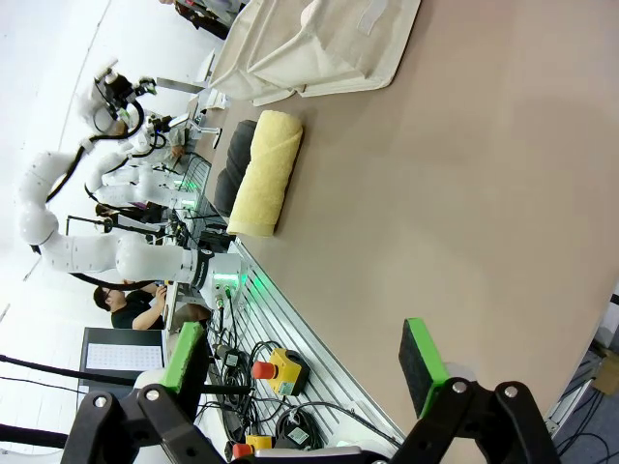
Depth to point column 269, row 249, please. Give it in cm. roughly 60.8 cm
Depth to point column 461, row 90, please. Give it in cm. roughly 30.4 cm
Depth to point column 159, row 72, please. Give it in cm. roughly 454.4 cm
